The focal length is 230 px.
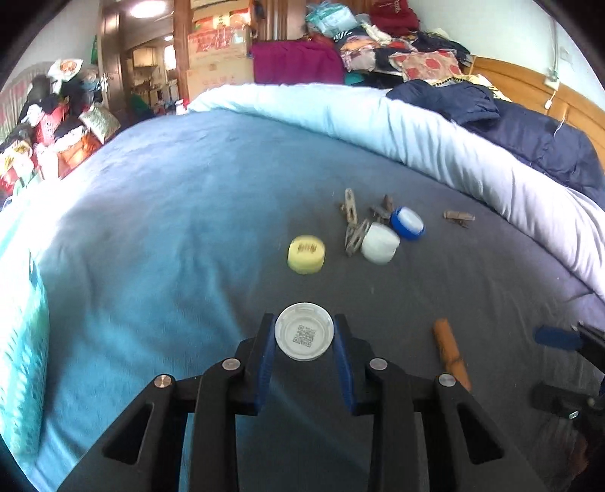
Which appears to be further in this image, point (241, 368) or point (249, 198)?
point (249, 198)

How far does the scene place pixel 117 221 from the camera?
0.746 ft

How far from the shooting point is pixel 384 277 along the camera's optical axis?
181 mm

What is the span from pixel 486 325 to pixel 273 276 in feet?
0.599

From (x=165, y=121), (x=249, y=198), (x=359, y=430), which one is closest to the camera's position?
(x=359, y=430)

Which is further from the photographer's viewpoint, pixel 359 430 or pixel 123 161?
pixel 123 161

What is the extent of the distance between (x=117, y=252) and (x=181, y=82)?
5.430 feet

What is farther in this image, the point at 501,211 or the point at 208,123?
the point at 208,123

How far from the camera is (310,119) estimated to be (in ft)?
1.352

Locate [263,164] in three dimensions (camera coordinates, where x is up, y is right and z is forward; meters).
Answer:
(0.146, -0.060, 0.330)

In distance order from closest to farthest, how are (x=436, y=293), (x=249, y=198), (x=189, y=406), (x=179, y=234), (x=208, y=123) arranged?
(x=189, y=406) → (x=436, y=293) → (x=179, y=234) → (x=249, y=198) → (x=208, y=123)

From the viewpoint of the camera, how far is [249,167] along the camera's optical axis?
1.054ft

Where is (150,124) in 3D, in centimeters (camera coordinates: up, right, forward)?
(58.7, -65.7, 71.6)

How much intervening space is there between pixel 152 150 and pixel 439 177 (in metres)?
0.599

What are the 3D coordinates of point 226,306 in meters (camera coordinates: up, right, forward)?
(-0.032, -0.054, 0.156)

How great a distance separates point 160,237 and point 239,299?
0.396ft

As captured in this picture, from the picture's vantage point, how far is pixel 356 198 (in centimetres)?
26.5

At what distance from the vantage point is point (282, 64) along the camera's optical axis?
1.011 metres

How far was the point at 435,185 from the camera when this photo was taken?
31.3 cm

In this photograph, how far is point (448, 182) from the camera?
0.951ft

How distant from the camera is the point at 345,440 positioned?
0.316 ft

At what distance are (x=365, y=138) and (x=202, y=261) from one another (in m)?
0.335

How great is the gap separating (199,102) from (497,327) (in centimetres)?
109.6
